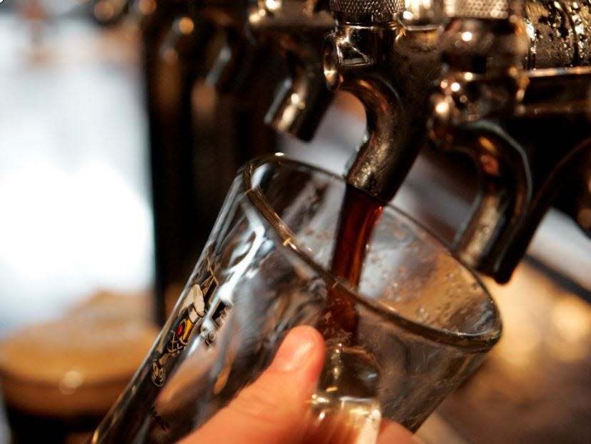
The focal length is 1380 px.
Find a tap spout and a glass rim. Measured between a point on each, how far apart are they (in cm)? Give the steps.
Tap spout: pixel (378, 104), depth ≈ 41.5 cm
Glass rim: pixel (352, 292), depth ≈ 39.2 cm
Offset across the image ≈ 5.6 cm
Depth offset = 41.5 - 39.2 = 2.3 cm
Straight-line distance = √(offset across the image² + depth offset²) = √(5.6² + 2.3²) = 6.1 cm
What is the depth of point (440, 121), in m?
0.368
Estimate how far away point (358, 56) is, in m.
0.399
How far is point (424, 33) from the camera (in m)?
0.411
